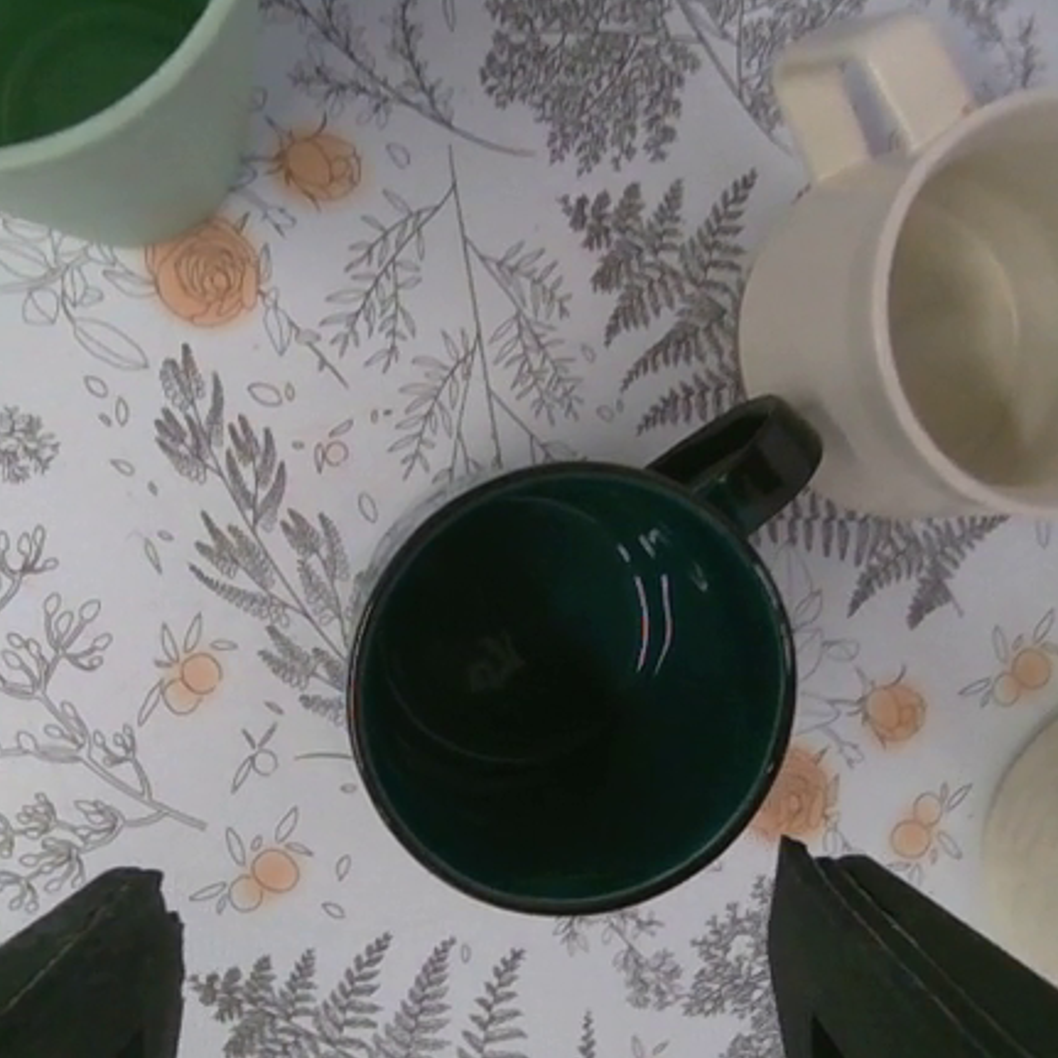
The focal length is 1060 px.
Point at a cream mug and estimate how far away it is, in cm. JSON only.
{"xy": [997, 303], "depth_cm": 29.7}
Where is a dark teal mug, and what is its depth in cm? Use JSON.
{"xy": [570, 649], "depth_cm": 28.4}
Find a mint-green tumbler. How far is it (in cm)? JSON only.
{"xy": [20, 77], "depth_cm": 25.4}
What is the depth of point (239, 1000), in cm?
28.7
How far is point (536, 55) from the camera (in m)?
0.28
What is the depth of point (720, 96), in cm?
28.3
